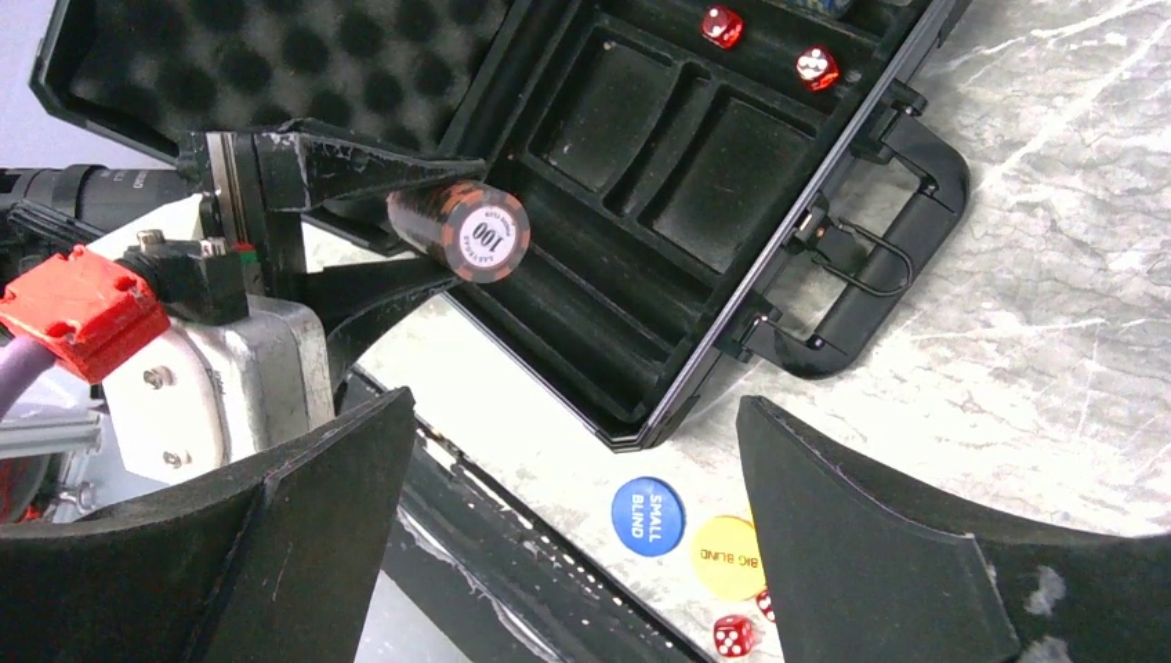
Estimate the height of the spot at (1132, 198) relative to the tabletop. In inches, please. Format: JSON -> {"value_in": 0.0}
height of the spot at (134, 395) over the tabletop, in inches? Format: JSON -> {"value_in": 11.4}
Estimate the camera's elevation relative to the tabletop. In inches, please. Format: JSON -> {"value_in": 14.1}
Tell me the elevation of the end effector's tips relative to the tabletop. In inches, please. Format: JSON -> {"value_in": 9.0}
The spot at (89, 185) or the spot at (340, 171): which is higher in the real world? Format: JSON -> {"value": "spot at (89, 185)"}
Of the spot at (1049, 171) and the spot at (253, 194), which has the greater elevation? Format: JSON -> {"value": "spot at (253, 194)"}
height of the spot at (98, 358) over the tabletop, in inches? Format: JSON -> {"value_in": 11.9}
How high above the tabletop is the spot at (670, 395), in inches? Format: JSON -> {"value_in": 2.0}
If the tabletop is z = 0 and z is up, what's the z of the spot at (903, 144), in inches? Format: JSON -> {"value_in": 1.5}
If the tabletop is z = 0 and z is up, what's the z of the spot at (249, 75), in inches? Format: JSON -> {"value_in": 5.8}
